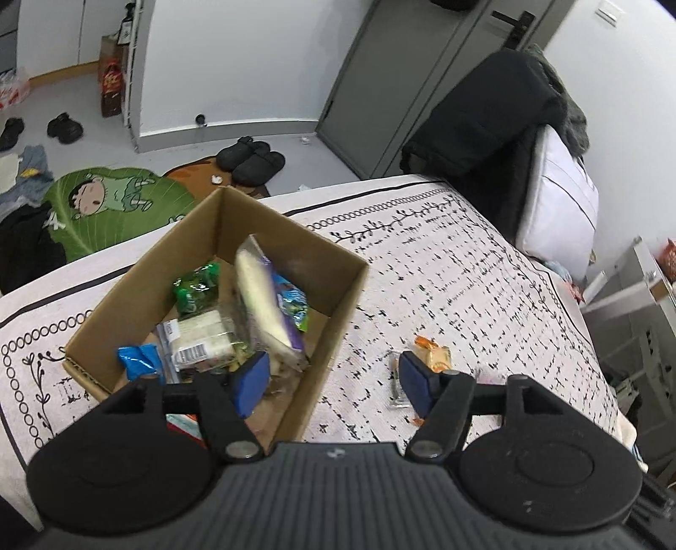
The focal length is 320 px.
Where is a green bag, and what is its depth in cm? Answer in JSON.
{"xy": [197, 290], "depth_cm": 24.6}
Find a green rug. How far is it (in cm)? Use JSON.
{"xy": [114, 207], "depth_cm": 80.4}
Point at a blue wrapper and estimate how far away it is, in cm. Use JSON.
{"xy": [140, 360], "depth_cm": 20.7}
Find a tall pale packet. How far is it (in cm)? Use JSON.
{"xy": [262, 305], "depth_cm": 23.3}
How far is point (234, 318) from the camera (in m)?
0.25
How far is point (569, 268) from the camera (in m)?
0.60
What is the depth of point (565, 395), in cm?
36.8
